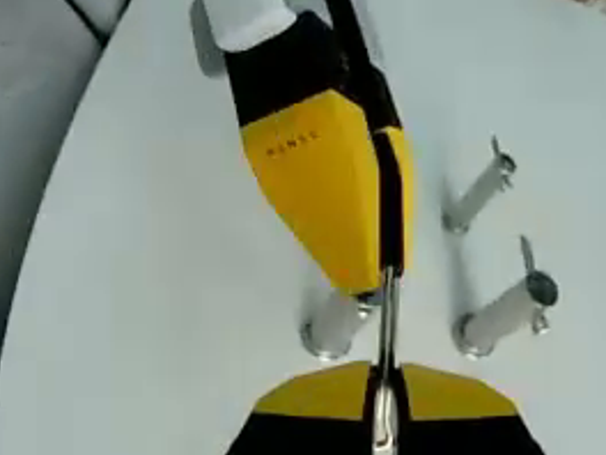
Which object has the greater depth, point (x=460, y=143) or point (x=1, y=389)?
Point (x=460, y=143)
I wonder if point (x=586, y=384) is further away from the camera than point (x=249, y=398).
Yes
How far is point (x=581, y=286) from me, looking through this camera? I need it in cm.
Around 29.1 cm
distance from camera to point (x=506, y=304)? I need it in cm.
Around 21.4 cm
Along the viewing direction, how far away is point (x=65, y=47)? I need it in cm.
Around 27.7 cm
